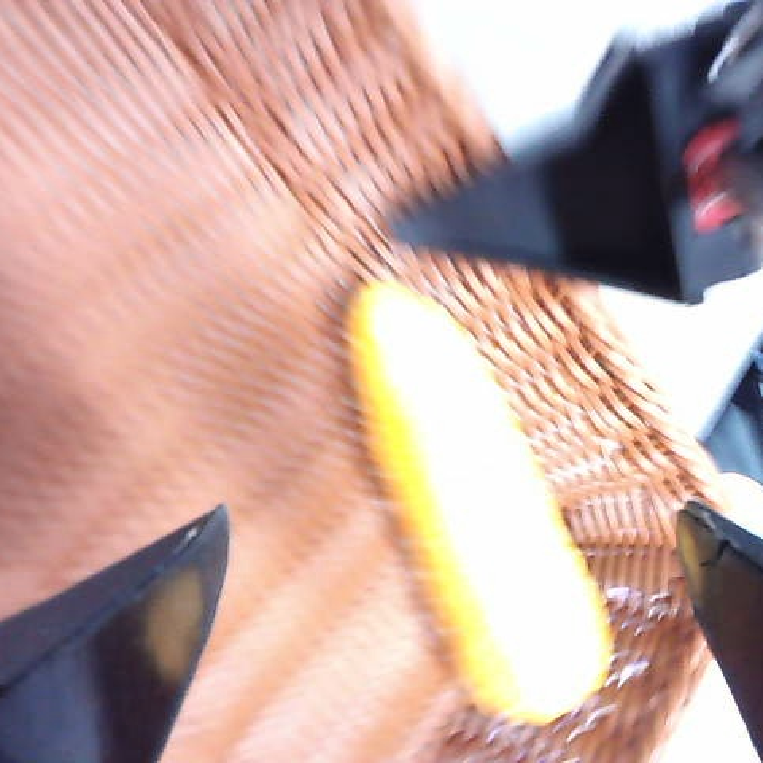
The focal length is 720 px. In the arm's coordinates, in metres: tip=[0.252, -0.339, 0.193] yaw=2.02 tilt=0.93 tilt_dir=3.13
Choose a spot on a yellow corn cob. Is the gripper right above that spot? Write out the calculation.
Yellow corn cob: pixel (509, 587)
Spot straight below the gripper: (248, 616)
Error right in the image ≈ 0.079 m
Error up in the image ≈ 0.010 m
Image right, in the arm's axes = (cos(yaw), sin(yaw)) = (cos(2.02), sin(2.02)) = (-0.434, 0.901)
Image up, in the arm's axes = (-sin(yaw), cos(yaw)) = (-0.901, -0.434)
Move = error right × image right + error up × image up = 0.079 × (-0.434, 0.901) + 0.010 × (-0.901, -0.434) = (-0.043, 0.067) m
Goal = tip + move = (0.252, -0.339) + (-0.043, 0.067) = (0.209, -0.272) m
Distance to move = √((-0.043)² + 0.067²) = 0.080 m
Lined up (within 0.02 m)? 0.080 ≥ 0.02, so no
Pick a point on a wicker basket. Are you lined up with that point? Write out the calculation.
Wicker basket: pixel (85, 385)
Spot straight below the gripper: (248, 616)
Error right in the image ≈ -0.062 m
Error up in the image ≈ 0.059 m
Image right, in the arm's axes = (cos(yaw), sin(yaw)) = (cos(2.02), sin(2.02)) = (-0.434, 0.901)
Image up, in the arm's axes = (-sin(yaw), cos(yaw)) = (-0.901, -0.434)
Move = error right × image right + error up × image up = -0.062 × (-0.434, 0.901) + 0.059 × (-0.901, -0.434) = (-0.026, -0.081) m
Goal = tip + move = (0.252, -0.339) + (-0.026, -0.081) = (0.226, -0.420) m
Distance to move = √((-0.026)² + (-0.081)²) = 0.085 m
Lined up (within 0.02 m)? 0.085 ≥ 0.02, so no
